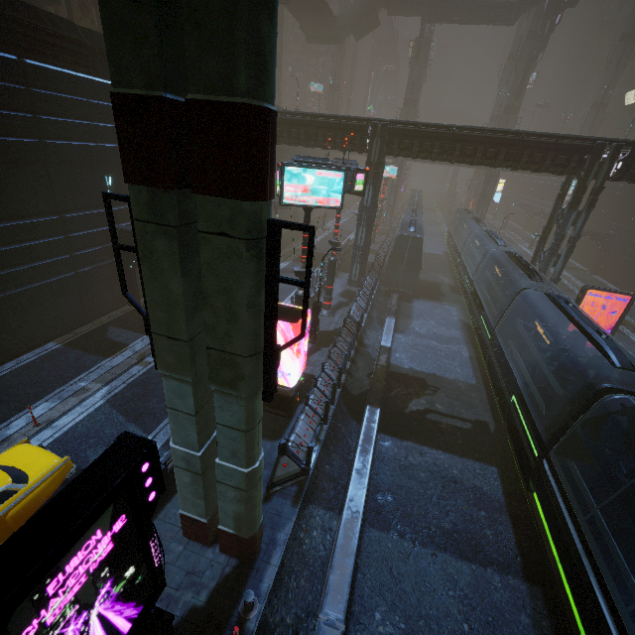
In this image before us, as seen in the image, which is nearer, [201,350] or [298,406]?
[201,350]

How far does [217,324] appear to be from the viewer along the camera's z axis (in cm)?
527

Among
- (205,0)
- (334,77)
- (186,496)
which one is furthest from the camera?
(334,77)

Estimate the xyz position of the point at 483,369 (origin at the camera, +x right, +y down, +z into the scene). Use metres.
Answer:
(10.34, 3.24, 19.75)

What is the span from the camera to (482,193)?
49.2m

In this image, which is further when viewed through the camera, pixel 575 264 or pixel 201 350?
pixel 575 264

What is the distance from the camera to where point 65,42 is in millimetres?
14445

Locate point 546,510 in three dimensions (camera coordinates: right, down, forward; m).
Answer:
(6.93, 5.85, 9.62)

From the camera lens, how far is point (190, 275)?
528 cm

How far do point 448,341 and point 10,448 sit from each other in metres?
22.5

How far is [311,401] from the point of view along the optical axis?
42.9 feet

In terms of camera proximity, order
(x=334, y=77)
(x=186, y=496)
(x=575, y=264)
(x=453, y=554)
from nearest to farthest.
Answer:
1. (x=186, y=496)
2. (x=453, y=554)
3. (x=575, y=264)
4. (x=334, y=77)

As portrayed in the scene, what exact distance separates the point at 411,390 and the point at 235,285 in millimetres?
14596

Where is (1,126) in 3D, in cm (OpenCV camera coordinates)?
(-1231, -744, 1237)

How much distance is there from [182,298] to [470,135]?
2183cm

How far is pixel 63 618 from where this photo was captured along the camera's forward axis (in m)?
3.60

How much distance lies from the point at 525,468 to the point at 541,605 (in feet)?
12.5

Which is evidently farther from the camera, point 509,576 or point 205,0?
point 509,576

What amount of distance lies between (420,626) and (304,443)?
5765 millimetres

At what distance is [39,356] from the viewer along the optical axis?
14969 mm

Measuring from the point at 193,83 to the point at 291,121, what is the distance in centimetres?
2166

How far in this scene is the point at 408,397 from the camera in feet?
54.7

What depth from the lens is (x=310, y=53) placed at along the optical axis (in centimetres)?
7875
